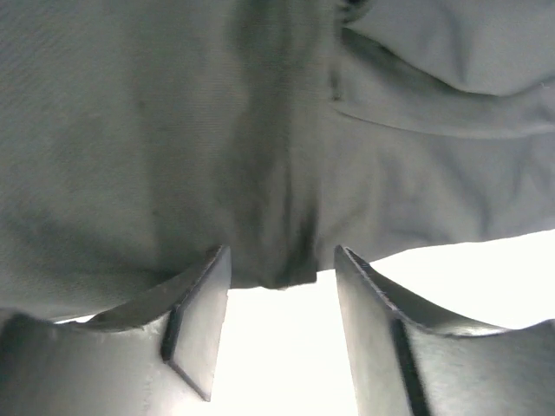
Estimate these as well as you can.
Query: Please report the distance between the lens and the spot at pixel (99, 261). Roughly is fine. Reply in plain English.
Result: The image puts the spot at pixel (99, 261) at a depth of 142mm.
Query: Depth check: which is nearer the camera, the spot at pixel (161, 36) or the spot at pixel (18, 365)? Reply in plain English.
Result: Checking the spot at pixel (161, 36) against the spot at pixel (18, 365), the one with less depth is the spot at pixel (18, 365).
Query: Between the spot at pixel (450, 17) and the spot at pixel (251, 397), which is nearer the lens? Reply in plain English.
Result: In the comparison between the spot at pixel (251, 397) and the spot at pixel (450, 17), the closer to the camera is the spot at pixel (450, 17).
